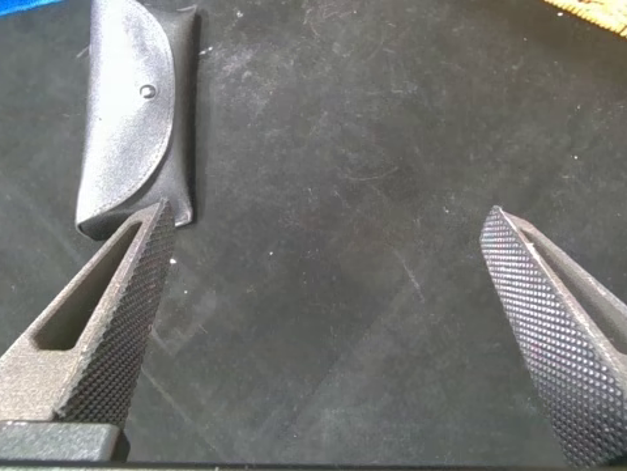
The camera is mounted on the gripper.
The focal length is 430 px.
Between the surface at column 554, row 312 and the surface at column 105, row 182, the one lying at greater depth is the surface at column 105, row 182.
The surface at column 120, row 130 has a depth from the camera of 26 cm.
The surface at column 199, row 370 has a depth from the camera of 26 cm.
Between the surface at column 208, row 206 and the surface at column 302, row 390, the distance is 13 cm.
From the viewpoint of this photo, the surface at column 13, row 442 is 6 cm away.
